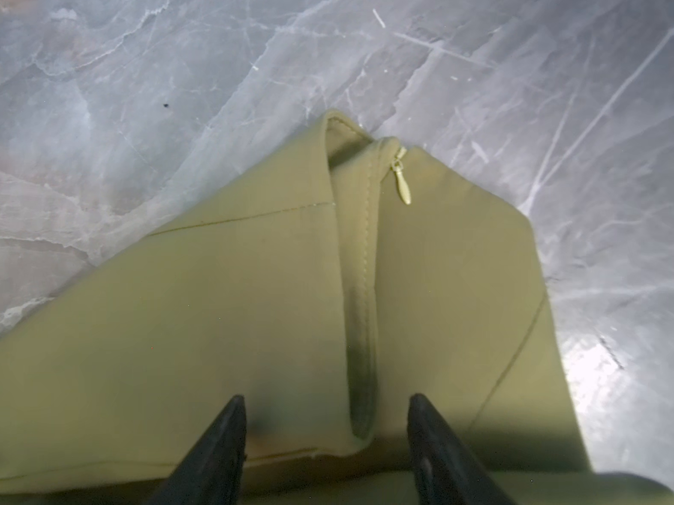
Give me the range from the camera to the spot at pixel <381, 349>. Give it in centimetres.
About 12.1 cm.
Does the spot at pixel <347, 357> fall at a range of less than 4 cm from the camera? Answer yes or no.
no
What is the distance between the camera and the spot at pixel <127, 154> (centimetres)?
About 17.4 cm.
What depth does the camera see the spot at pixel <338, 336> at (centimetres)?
It's about 10.0 cm away.
